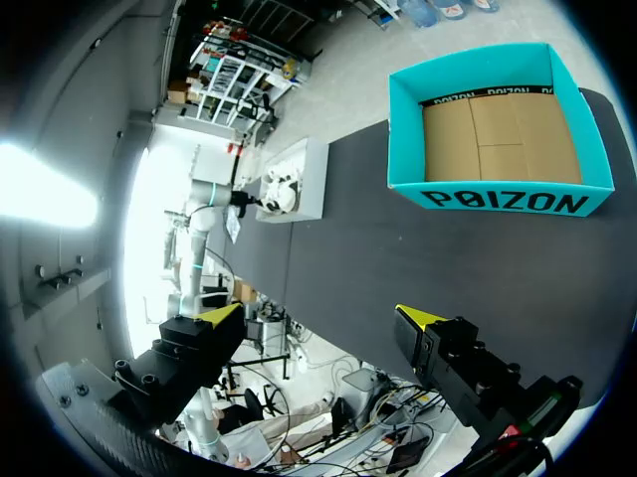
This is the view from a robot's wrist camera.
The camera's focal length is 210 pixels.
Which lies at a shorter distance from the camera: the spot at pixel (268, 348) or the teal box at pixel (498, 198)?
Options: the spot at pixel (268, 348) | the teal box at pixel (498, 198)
the teal box at pixel (498, 198)
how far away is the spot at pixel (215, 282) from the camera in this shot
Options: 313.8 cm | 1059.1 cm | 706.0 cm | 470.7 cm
470.7 cm
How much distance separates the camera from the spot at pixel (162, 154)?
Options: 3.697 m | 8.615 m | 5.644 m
3.697 m
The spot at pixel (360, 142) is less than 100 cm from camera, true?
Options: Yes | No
Yes
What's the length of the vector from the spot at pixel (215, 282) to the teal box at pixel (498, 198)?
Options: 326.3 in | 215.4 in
215.4 in
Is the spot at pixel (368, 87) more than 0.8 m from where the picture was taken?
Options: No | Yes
Yes
